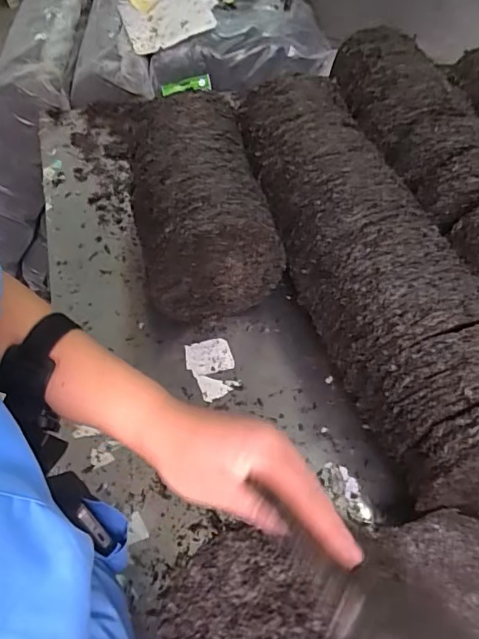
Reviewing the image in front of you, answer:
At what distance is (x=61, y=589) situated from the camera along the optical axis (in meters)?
0.232

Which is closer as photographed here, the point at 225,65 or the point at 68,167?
the point at 68,167

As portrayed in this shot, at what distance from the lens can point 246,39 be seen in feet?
3.956

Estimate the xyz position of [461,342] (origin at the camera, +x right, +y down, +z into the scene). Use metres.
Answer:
(0.242, 0.026, 0.552)

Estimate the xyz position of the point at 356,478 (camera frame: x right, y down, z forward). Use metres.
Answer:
(0.154, 0.211, 0.659)

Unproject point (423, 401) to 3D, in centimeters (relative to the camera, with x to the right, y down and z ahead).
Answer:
(19.9, 8.9, 54.6)

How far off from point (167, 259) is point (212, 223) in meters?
0.076

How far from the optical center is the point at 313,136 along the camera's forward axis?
2.531 ft

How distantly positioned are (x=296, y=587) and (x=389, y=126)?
750 mm

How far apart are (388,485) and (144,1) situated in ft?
4.244

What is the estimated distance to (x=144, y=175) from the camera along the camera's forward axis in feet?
2.455

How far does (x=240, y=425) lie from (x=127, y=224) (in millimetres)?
690

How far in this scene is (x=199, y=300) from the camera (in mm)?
754

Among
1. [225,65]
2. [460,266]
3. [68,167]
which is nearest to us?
[460,266]

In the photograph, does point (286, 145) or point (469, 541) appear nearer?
point (469, 541)

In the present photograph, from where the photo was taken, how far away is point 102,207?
0.946 m

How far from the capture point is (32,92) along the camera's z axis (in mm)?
1094

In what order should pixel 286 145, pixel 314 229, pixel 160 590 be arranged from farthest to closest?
pixel 286 145
pixel 314 229
pixel 160 590

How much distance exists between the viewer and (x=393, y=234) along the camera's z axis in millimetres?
650

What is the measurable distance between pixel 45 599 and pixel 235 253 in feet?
1.724

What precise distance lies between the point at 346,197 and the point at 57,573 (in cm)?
59.6

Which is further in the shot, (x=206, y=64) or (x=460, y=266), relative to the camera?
(x=206, y=64)

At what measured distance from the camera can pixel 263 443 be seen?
293mm
